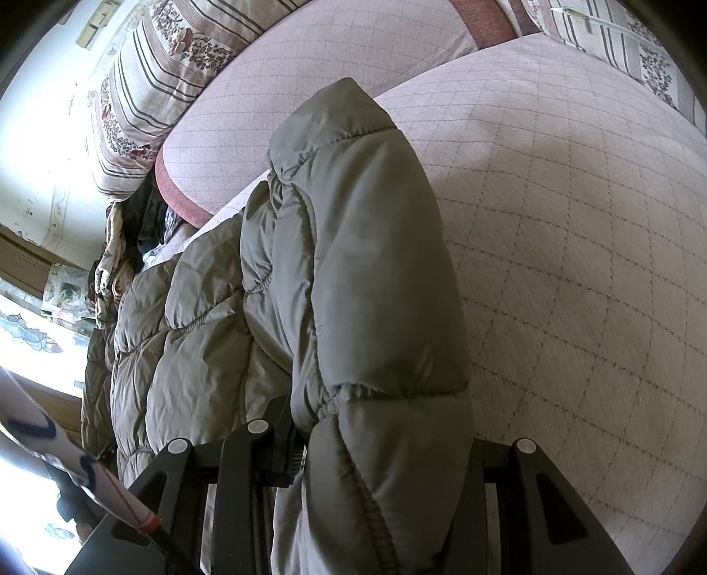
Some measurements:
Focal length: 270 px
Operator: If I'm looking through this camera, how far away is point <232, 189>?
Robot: 18.9 inches
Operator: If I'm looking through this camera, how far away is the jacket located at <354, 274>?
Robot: 3.3 inches
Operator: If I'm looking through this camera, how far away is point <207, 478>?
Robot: 2.5 inches
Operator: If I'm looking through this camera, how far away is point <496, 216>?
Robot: 6.3 inches
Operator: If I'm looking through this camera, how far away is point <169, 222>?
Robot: 23.1 inches
